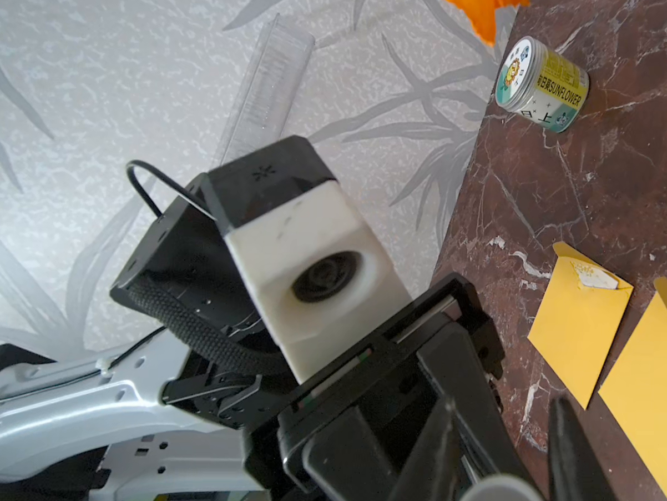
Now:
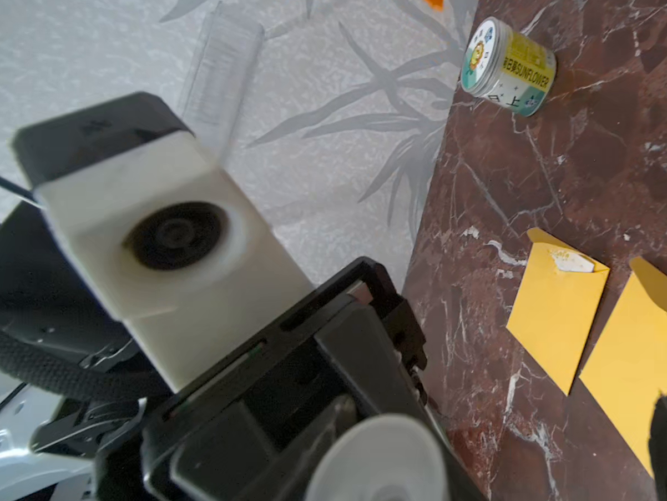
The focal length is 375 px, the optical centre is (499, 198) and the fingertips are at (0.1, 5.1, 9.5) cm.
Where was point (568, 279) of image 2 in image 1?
[591, 295]
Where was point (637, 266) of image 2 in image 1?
[661, 287]
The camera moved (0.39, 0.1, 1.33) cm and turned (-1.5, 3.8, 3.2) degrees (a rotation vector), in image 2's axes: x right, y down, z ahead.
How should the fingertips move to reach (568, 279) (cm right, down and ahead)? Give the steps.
Match in image 1: (591, 295)
Lens distortion: small
Without the rotation = (591, 295) rotated by (1.5, -3.8, -3.2) degrees = (569, 279)
Parallax in x = 569 − 568 = 1 px, too small to triangulate
Depth ≈ 34.9 cm
Right of the camera ≈ 6.4 cm
Down from the camera ≈ 7.1 cm
Offset = (right, down, depth) − fingertips = (6.4, 7.1, 34.9) − (0.1, 5.1, 9.5) = (6.3, 2.0, 25.4) cm
Would closing now pinch that exact spot? no
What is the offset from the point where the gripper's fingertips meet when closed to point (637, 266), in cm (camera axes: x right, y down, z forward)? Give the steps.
Match in image 1: (661, 287)
Lens distortion: small
Without the rotation = (661, 287) rotated by (1.5, -3.8, -3.2) degrees = (636, 266)
Parallax in x = 636 − 637 = -1 px, too small to triangulate
Depth ≈ 27.3 cm
Right of the camera ≈ 10.0 cm
Down from the camera ≈ 4.7 cm
Offset = (right, down, depth) − fingertips = (10.0, 4.7, 27.3) − (0.1, 5.1, 9.5) = (9.9, -0.4, 17.8) cm
Would closing now pinch that exact spot? no
